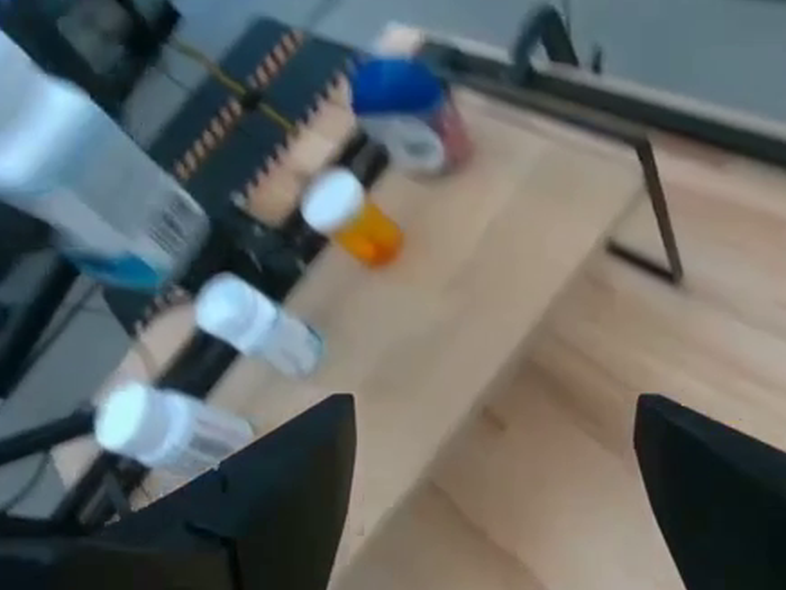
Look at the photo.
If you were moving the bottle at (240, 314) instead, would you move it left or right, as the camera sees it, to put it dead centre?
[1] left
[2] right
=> 2
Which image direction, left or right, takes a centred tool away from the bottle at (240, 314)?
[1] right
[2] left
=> 1
